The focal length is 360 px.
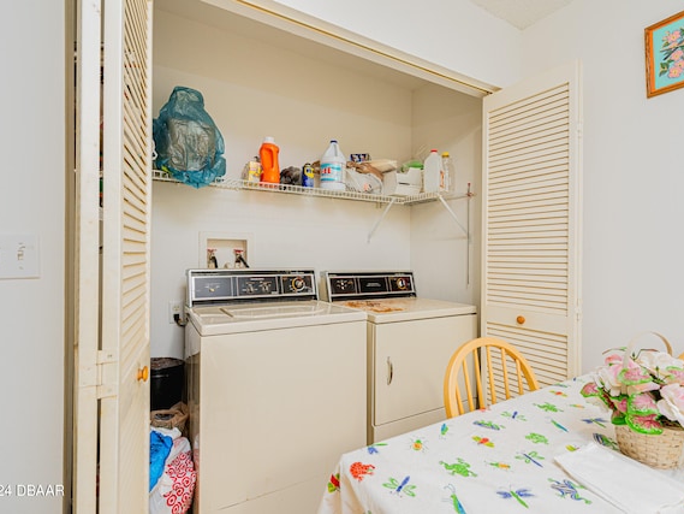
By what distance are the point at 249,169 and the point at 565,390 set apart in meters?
1.89

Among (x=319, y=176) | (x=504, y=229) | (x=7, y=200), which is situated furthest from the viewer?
(x=319, y=176)

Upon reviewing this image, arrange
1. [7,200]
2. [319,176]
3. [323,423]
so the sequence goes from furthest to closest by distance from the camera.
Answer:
[319,176] > [323,423] > [7,200]

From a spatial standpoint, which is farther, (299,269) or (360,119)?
(360,119)

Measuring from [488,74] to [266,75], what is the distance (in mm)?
1361

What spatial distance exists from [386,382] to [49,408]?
134 cm

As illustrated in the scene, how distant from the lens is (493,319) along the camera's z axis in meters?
2.05

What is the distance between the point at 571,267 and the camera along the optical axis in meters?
1.69

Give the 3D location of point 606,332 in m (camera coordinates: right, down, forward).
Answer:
(1.30, 0.37, 1.74)

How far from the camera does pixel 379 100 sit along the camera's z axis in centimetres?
281

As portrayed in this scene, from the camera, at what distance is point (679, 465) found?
856 millimetres

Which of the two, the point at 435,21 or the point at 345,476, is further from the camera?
the point at 435,21

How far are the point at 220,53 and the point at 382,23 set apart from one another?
109 centimetres

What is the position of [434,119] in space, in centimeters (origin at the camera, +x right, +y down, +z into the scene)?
(71, -105, 275)

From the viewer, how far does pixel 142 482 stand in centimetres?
127

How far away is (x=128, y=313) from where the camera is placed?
99cm

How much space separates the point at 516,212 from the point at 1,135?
6.88 feet

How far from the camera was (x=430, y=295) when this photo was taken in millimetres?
2737

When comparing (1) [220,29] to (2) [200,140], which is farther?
(1) [220,29]

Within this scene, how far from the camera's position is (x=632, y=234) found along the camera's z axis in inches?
64.7

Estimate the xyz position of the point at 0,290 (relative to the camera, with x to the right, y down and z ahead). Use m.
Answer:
(-0.97, 0.10, 1.06)

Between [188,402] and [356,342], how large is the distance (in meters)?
0.87

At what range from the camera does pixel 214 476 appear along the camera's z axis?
1.44 m
